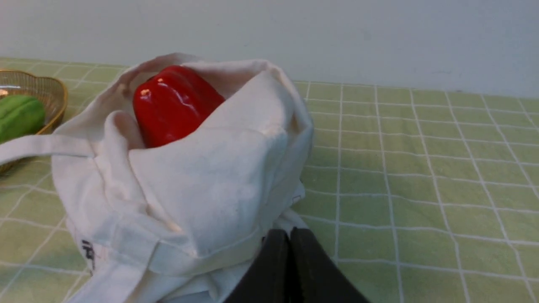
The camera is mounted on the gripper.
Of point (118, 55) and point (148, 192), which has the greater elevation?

Point (148, 192)

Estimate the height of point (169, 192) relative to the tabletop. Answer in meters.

Roughly 0.108 m

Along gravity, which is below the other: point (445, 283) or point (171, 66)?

Point (445, 283)

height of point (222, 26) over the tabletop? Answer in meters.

Roughly 0.076 m

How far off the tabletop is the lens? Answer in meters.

Roughly 0.248 m

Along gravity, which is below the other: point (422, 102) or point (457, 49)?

Point (422, 102)

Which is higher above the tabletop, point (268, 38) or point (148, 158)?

Point (148, 158)

